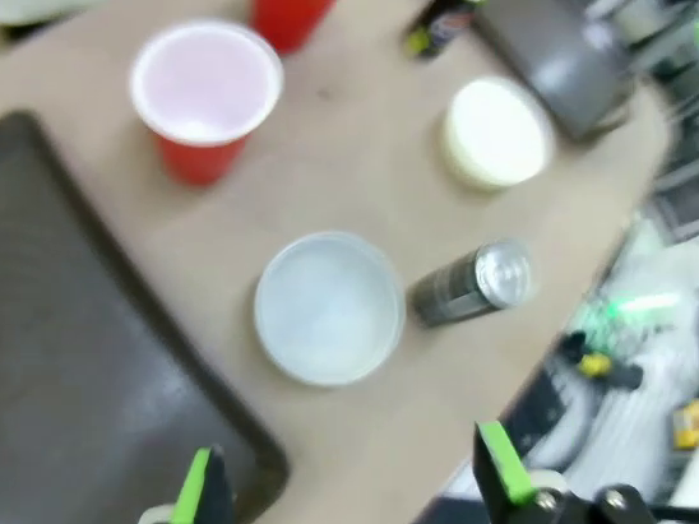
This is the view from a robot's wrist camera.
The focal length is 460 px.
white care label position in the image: Not found.
bowl position in the image: 329,307
range to the spot at 49,46: 342 millimeters.
